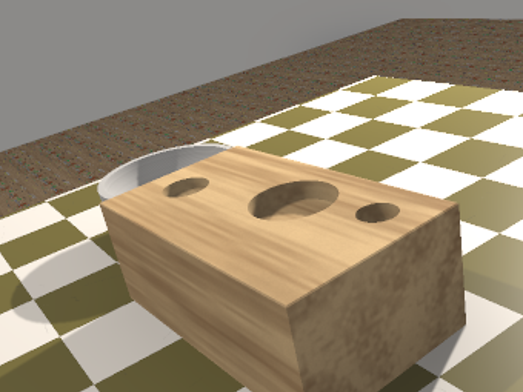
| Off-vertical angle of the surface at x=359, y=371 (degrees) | 0° |
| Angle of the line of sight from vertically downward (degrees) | 67° |
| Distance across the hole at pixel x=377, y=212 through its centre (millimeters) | 16 mm |
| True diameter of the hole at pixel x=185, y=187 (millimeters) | 22 mm |
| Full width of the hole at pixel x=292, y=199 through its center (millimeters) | 36 mm |
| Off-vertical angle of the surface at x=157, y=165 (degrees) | 10° |
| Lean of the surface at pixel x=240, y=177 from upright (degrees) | 90° |
